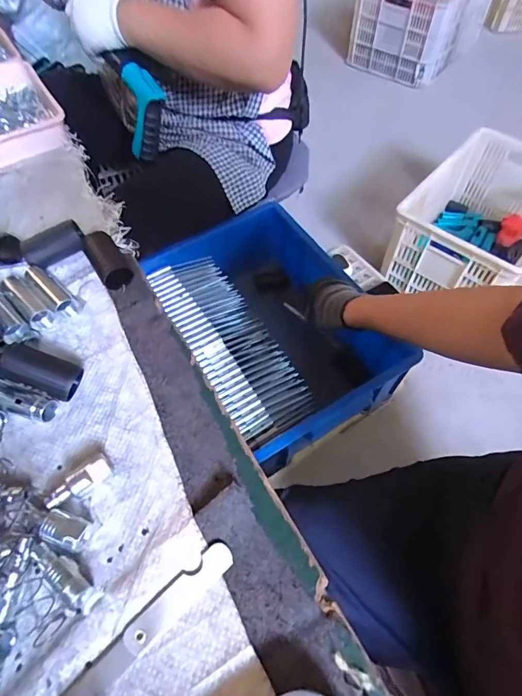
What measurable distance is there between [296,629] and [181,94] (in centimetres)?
82.2

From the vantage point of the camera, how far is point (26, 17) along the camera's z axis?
1.245 m

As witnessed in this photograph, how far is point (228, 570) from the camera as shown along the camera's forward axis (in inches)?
11.38

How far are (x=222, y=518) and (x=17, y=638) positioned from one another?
155 mm

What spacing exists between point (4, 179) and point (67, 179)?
0.094m

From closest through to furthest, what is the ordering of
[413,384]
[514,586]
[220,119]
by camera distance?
[514,586]
[220,119]
[413,384]

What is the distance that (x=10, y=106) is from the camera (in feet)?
2.072

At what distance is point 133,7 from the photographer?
58.8 centimetres

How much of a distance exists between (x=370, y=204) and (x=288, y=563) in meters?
1.432

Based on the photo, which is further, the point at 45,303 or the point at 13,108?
the point at 13,108

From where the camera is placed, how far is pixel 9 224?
501 mm

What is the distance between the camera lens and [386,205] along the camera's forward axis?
1.484 m

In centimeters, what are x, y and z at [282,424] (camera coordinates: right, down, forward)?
(3.1, 10.9, 57.3)

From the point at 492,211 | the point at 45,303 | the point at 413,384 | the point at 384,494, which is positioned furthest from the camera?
the point at 492,211

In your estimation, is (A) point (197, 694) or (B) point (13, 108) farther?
(B) point (13, 108)

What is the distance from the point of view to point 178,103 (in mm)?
745

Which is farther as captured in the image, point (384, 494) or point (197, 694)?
point (384, 494)

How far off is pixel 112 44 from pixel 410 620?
85.5cm

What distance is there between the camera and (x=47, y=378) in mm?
342

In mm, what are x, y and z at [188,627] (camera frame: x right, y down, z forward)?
(-50, 192, 274)

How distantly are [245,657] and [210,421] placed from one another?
6.63 inches

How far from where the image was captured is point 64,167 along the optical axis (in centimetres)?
54.3

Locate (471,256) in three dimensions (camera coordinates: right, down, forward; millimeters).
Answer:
(481, -209, 908)
